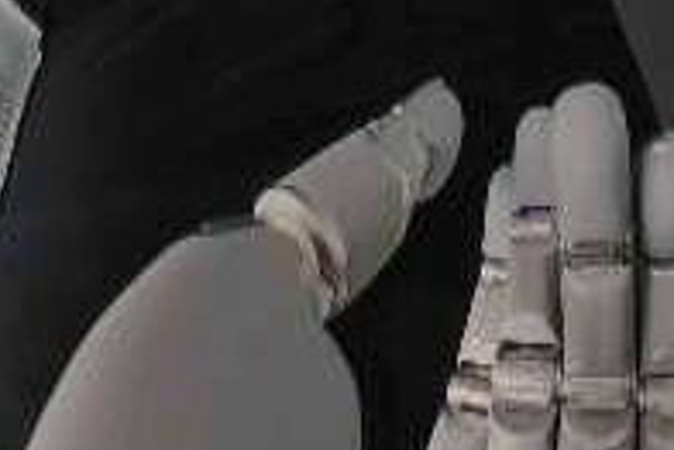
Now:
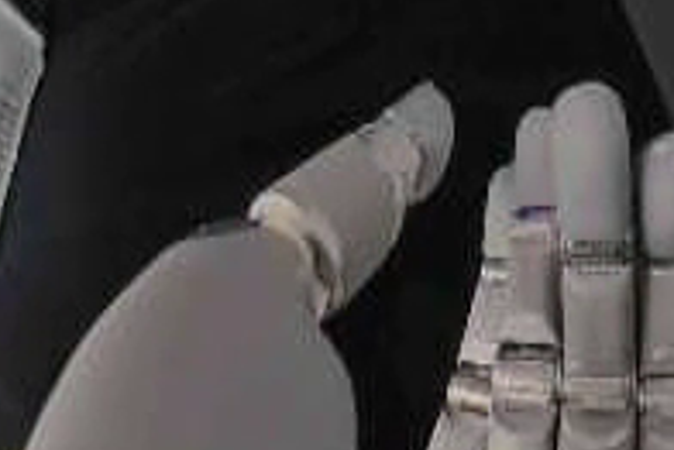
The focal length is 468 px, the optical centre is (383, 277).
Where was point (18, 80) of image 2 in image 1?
[15, 73]
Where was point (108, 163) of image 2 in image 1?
[105, 157]
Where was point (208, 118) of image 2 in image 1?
[204, 114]
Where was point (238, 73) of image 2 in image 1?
[235, 70]
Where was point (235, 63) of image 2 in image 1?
[232, 59]
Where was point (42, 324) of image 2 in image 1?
[38, 317]
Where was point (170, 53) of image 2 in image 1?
[167, 48]
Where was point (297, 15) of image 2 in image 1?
[294, 12]
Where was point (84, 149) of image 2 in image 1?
[81, 143]
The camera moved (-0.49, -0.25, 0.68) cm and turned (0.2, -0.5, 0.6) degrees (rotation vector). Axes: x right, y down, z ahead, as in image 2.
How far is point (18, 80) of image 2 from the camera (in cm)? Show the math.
In image 1: (15, 73)
Lens distortion: too large to triangulate
Depth by eye ≈ 132.7 cm
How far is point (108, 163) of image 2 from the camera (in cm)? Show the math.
In image 1: (105, 157)
Lens distortion: too large to triangulate
Depth by eye ≈ 115.8 cm
